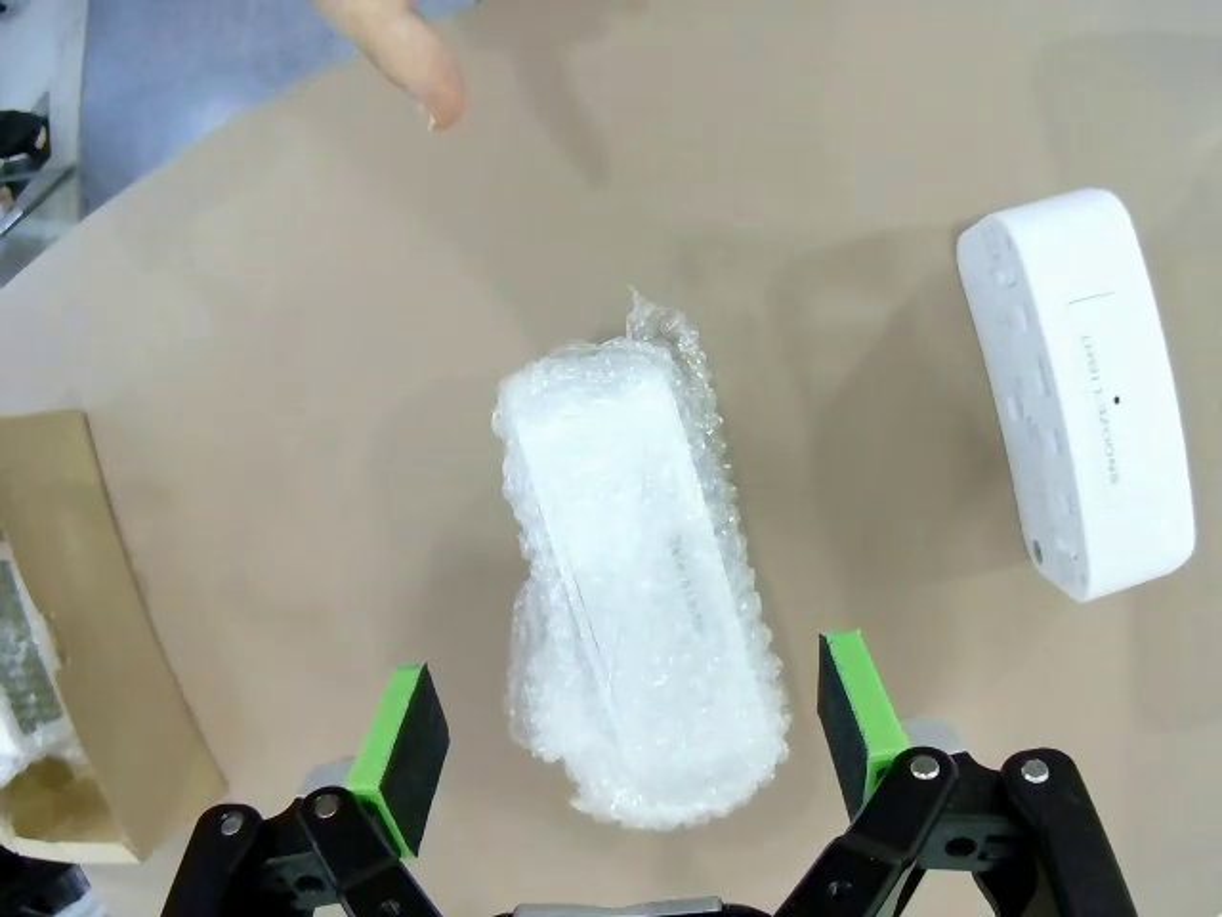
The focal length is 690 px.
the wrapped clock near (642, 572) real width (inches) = 2.9
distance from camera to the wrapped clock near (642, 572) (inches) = 7.8
